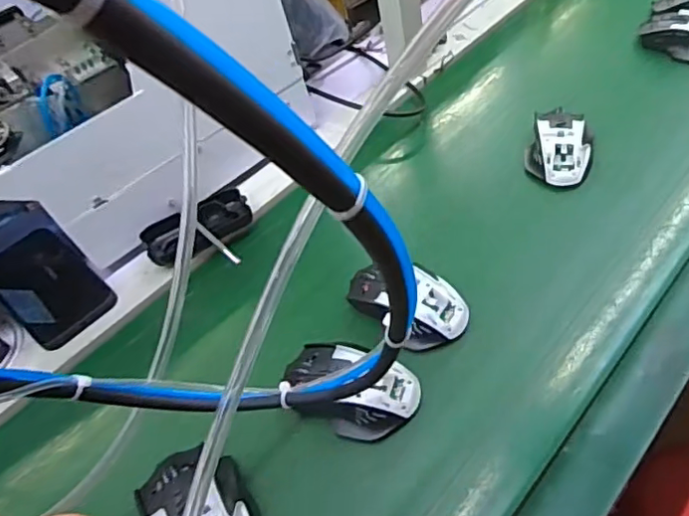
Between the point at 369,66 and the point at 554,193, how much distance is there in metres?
0.334

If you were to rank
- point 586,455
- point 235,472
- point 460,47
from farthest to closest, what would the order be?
point 460,47, point 235,472, point 586,455

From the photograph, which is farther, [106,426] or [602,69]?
[602,69]

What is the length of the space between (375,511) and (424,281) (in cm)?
19.8

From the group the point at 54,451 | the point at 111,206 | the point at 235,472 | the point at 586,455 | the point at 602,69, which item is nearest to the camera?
the point at 586,455

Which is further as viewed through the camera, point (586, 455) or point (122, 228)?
point (122, 228)

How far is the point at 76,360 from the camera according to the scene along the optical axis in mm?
593

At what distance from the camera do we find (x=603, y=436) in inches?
17.44

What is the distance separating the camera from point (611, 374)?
480 mm

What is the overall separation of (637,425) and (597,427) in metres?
0.031

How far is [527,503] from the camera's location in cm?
43.2

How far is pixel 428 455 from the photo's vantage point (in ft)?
1.587

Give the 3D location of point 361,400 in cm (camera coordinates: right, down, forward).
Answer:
(1.7, 11.5, 48.1)

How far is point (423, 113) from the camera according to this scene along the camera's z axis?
748 millimetres

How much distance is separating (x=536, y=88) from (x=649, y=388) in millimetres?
422

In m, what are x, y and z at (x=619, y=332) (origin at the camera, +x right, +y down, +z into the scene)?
(0.249, 0.068, 0.504)

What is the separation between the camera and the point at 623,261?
587 millimetres

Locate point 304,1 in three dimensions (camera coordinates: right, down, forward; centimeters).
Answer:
(-4.6, -32.4, 76.1)

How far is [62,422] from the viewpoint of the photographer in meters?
0.571

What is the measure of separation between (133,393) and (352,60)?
61.3cm

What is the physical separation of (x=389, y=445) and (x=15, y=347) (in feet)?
1.203

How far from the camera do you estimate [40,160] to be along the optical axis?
56.8cm

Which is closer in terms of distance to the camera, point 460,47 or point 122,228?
point 122,228
